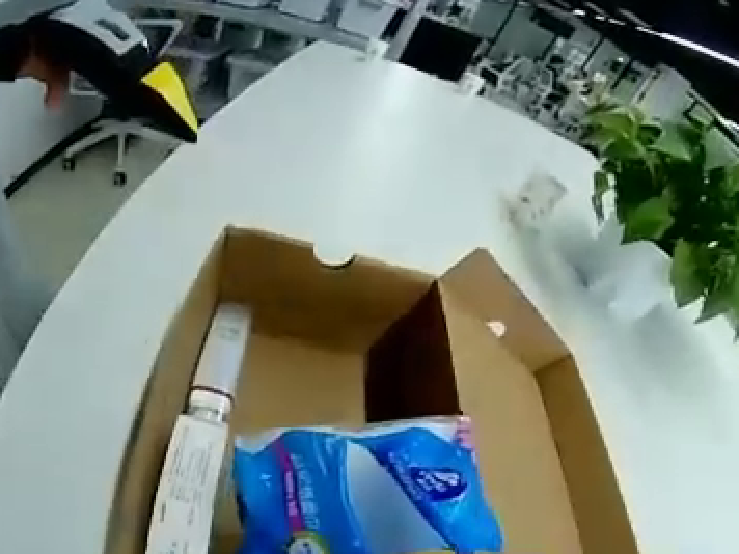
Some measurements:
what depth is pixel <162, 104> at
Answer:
20.0 cm.
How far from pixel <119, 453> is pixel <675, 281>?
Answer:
58.1 cm.
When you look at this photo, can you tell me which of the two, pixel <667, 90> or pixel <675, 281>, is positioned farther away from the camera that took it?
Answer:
Pixel <667, 90>.
